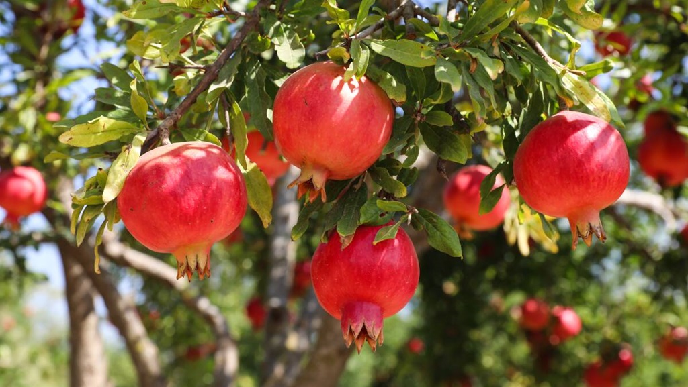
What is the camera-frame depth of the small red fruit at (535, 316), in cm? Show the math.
Edges: (535, 298), (535, 330)
True span across the line of sight ≈ 23.5 cm
Apparent span = 330 - 298 = 32 px
Focal length ≈ 650 px
Distance from the camera = focal length * true span / apparent span = 650 * 23.5 / 32 = 477.3 cm
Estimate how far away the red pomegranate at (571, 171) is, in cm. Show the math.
Edges: (573, 111), (573, 248)
True span across the line of sight ≈ 25.2 cm
Apparent span = 248 - 111 = 137 px
Distance from the camera = focal length * true span / apparent span = 650 * 25.2 / 137 = 119.6 cm
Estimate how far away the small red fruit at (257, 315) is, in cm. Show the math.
Edges: (256, 296), (256, 329)
True span across the line of sight ≈ 28.2 cm
Apparent span = 329 - 296 = 33 px
Distance from the camera = focal length * true span / apparent span = 650 * 28.2 / 33 = 555.5 cm
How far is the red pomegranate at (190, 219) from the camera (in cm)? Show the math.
Edges: (189, 141), (189, 279)
True span across the line of sight ≈ 23.1 cm
Apparent span = 279 - 141 = 138 px
Distance from the camera = focal length * true span / apparent span = 650 * 23.1 / 138 = 108.8 cm
